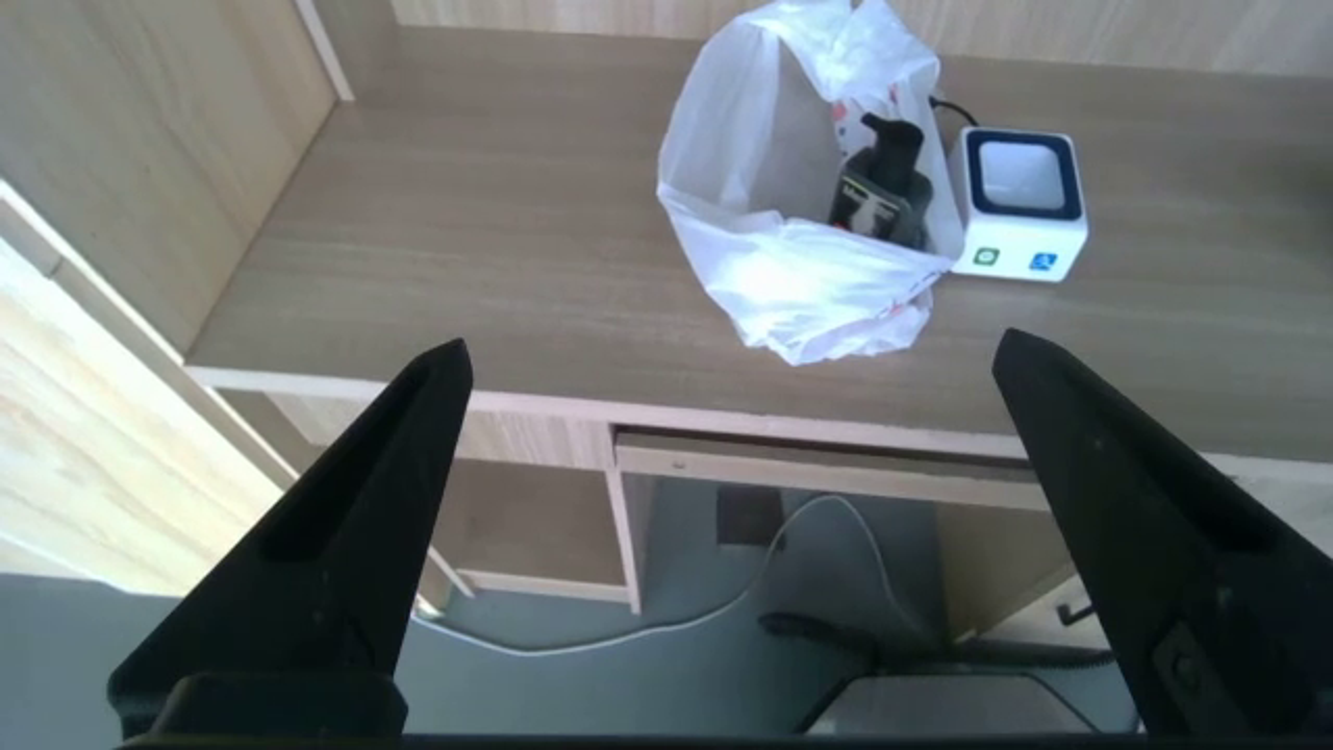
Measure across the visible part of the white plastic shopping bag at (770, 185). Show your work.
Physical size ≈ 21.9 cm
Edge pixels: (662, 201), (946, 160)
Apparent size = √((946 − 662)² + (201 − 160)²) = 287 px
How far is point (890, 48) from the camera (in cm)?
57.2
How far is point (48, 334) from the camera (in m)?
0.46
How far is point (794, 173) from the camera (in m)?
0.61
